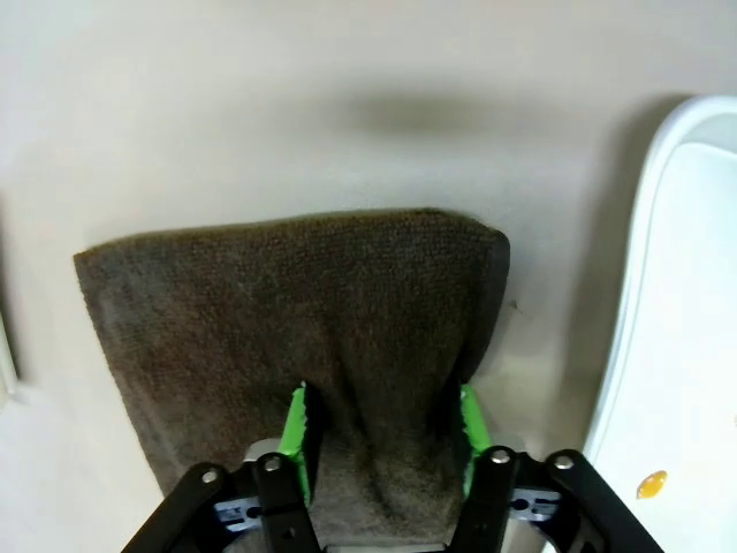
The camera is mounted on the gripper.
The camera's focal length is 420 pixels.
Q1. How much distance separates the camera from the cloth at column 287, row 311? Round it.
A1. 0.14 m

Q2. What's the camera depth reading for pixel column 166, row 55? Round it.
A2. 0.13 m

Q3. From this vantage point, how far off is pixel column 127, row 475? Round it.
A3. 0.19 m

Q4. Straight-line distance, pixel column 166, row 55 to the cloth at column 287, row 311? Round it.
A4. 0.11 m

Q5. What distance is there between pixel column 438, row 387 and pixel column 127, row 475? Round it.
A5. 0.18 m

Q6. Please compute the straight-line distance between pixel column 113, row 523 and pixel column 287, row 325. Round it.
A6. 0.21 m

Q7. How far does pixel column 113, row 523 lie from the point of view of this shot? Round it.
A7. 0.21 m

